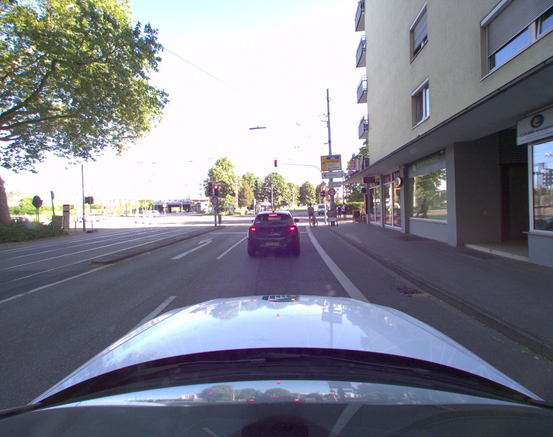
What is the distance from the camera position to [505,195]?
7.04 meters

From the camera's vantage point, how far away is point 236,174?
55.8m

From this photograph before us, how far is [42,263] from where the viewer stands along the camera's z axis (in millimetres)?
6981

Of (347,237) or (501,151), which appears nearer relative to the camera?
(501,151)

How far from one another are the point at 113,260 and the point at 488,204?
36.8 feet

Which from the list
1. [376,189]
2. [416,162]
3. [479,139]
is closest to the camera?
[479,139]

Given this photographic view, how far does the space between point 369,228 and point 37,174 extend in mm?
25177

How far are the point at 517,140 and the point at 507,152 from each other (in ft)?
9.34

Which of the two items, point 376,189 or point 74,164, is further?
point 74,164

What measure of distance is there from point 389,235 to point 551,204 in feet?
18.8

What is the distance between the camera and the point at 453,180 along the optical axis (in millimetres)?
6989

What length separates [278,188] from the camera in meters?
73.2

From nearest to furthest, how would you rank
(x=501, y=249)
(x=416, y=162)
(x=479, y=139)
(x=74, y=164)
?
1. (x=501, y=249)
2. (x=479, y=139)
3. (x=416, y=162)
4. (x=74, y=164)

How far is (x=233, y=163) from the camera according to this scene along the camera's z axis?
60075 mm

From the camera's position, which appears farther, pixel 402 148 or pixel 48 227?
pixel 48 227

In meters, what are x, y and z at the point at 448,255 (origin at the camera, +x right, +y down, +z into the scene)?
(4.47, 0.95, 5.98)

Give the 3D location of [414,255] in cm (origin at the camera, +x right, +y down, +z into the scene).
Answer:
(375, 98, 627)

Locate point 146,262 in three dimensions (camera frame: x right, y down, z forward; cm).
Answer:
(-376, 124, 669)

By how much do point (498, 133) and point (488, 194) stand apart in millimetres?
1951

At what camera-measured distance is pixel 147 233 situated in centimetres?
1549

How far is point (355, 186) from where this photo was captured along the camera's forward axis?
39.9 meters

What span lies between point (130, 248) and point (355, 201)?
39.3m

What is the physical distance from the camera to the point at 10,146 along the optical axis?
57.2 ft
